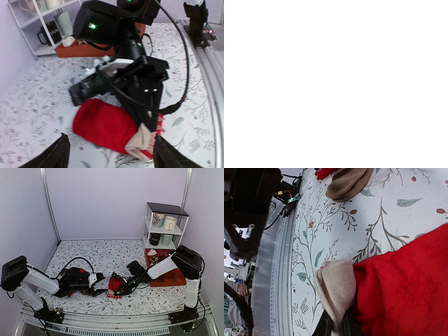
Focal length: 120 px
Query: The brown sock near [348, 182] right of the gripper?
Result: Yes
Query: How much further along its pointing direction must the tool tip go to reach the level of the brown sock near [348, 182]? Roughly is fine.
Result: 10 centimetres
